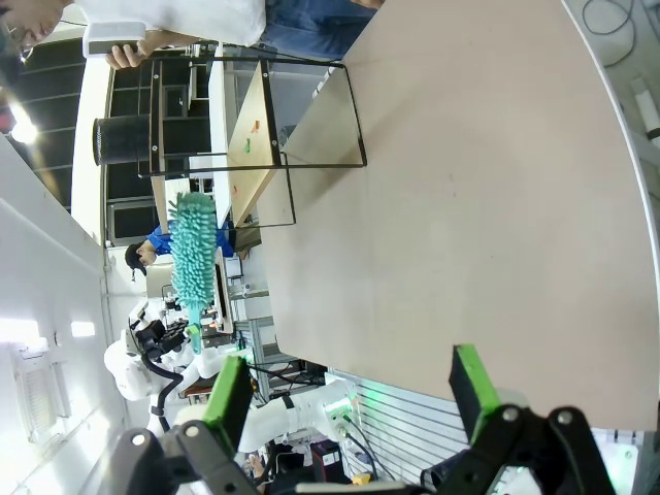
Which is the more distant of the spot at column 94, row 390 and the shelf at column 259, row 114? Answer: spot at column 94, row 390
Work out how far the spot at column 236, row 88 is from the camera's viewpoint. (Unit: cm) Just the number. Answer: 228.2
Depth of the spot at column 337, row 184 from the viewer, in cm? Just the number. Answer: 71.5
